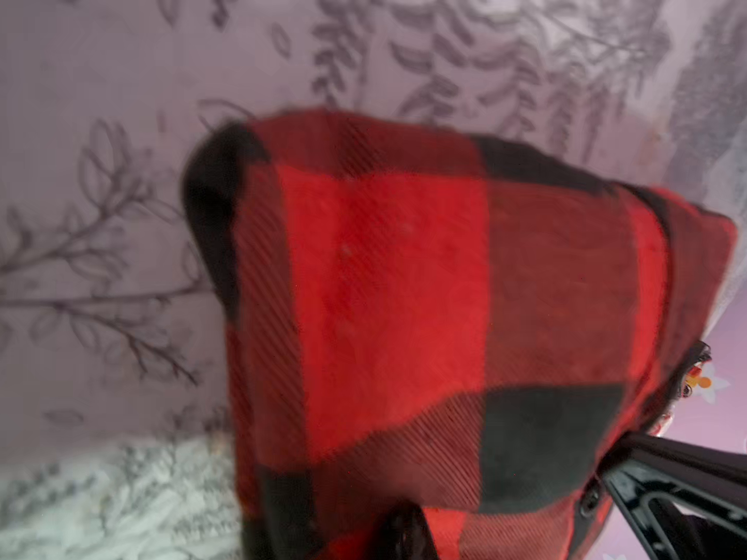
Q: How far off are the gripper fingertips from the cloth near <467, 298>? Tell me briefly.
A: Looks like 6.2 cm.
